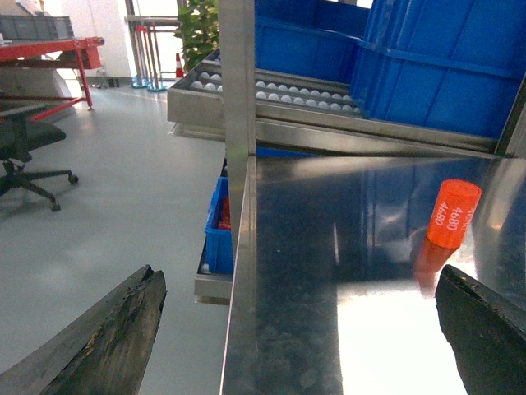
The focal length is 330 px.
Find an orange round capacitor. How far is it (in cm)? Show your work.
Location: (459, 195)
Edge pixels: (440, 245), (464, 181)
Apparent size = √((464 - 440)² + (245 - 181)²) = 68 px
Actual size ≈ 9.2 cm
Depth = focal length × actual size / apparent size = 330 × 9.2 / 68 = 44.6 cm
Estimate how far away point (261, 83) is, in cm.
106.3
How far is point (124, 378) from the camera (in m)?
0.080
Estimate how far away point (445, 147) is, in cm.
76.4
